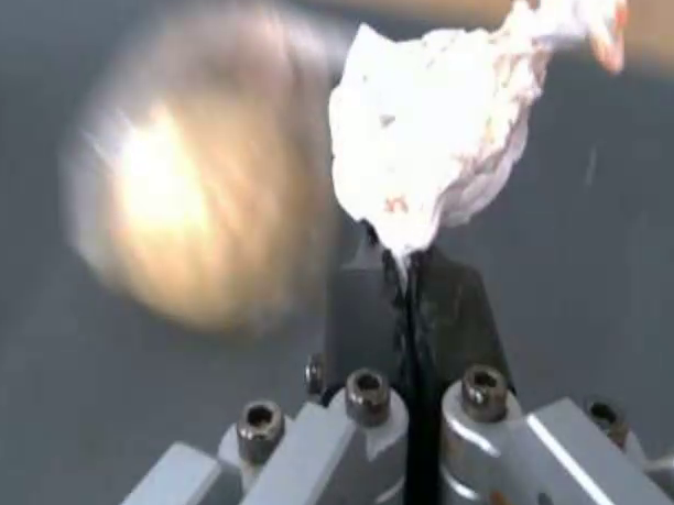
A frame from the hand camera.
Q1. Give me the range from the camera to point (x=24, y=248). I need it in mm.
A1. about 248 millimeters

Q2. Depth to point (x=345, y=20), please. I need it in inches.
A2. about 11.9 inches

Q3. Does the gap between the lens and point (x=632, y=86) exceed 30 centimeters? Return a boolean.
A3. false

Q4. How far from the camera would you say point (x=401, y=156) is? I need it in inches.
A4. about 4.8 inches

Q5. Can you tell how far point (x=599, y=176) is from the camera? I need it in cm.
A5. about 22.7 centimeters

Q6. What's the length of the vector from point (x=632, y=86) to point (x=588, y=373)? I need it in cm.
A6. about 12.2 centimeters

